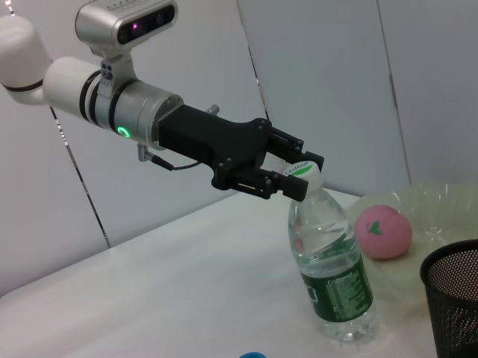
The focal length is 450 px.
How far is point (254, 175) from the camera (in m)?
0.372
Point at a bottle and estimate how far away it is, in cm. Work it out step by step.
Position in the image: (326, 251)
Edges: (298, 163), (353, 340)
Size in pixels = sqrt((353 - 298)^2 + (340 - 163)^2) = 185 px
Actual size: about 18.0 cm
Distance = focal length * actual size / size in pixels = 450 * 18.0 / 185 = 43.8 cm
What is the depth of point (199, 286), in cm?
62.8
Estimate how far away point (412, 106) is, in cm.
58.9
